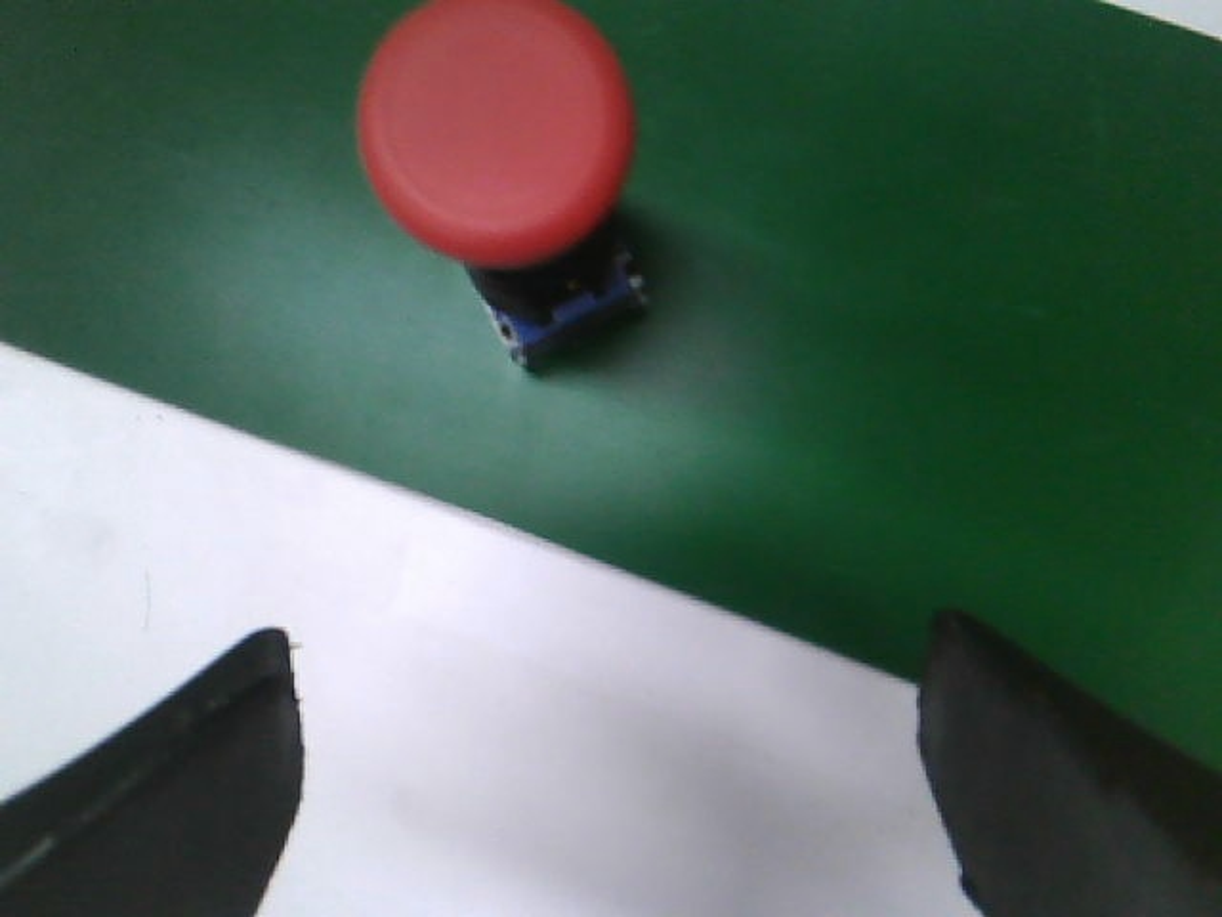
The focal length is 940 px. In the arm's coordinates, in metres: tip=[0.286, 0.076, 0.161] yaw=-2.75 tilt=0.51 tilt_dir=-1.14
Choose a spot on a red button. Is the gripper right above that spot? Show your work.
Red button: at (493, 100)
Going straight down, the gripper lands at: (639, 631)
Error right in the image ≈ -0.016 m
Error up in the image ≈ 0.079 m
Image right, in the arm's axes = (cos(yaw), sin(yaw)) = (cos(-2.75), sin(-2.75)) = (-0.924, -0.382)
Image up, in the arm's axes = (-sin(yaw), cos(yaw)) = (0.382, -0.924)
Move = error right * image right + error up * image up = -0.016 * (-0.924, -0.382) + 0.079 * (0.382, -0.924) = (0.045, -0.067) m
New position = tip + move = (0.286, 0.076) + (0.045, -0.067) = (0.331, 0.009) m
Distance to move = sqrt(0.045^2 + (-0.067)^2) = 0.081 m
Lined up (within 0.02 m)? 0.081 >= 0.02, so no
